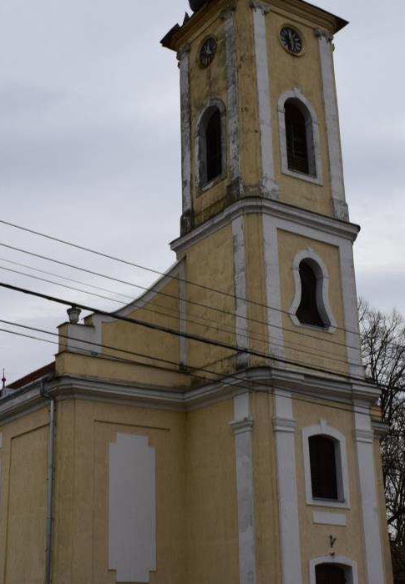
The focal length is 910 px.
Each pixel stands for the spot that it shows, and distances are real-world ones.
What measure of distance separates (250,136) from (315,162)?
7.11 feet

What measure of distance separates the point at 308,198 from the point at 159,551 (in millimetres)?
9361

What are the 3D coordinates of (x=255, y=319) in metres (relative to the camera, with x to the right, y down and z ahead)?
(1.21, 0.62, 20.72)

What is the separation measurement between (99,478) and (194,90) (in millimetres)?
11258

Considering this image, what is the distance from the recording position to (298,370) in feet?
67.7

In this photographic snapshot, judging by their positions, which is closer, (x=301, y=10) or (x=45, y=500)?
(x=45, y=500)

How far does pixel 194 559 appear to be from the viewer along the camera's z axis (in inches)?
814

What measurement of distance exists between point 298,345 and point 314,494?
3.36 meters

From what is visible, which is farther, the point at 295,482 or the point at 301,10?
the point at 301,10

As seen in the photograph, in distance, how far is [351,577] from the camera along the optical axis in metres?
19.9

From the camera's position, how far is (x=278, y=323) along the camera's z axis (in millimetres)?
20842

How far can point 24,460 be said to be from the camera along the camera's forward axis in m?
21.4

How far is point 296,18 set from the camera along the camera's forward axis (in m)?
24.8

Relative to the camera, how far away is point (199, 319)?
2246cm

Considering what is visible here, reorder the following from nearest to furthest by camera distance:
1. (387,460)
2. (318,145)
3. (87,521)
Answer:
(87,521) < (318,145) < (387,460)

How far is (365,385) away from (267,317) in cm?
301

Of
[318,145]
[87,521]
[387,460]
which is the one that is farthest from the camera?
[387,460]

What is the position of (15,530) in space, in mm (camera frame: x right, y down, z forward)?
(-4382, 5588, 21143)

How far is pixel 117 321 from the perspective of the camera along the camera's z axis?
21526 millimetres

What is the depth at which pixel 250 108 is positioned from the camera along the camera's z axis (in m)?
22.9

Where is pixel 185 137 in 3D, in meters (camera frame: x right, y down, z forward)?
(-0.47, -4.31, 25.28)

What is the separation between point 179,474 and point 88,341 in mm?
3860
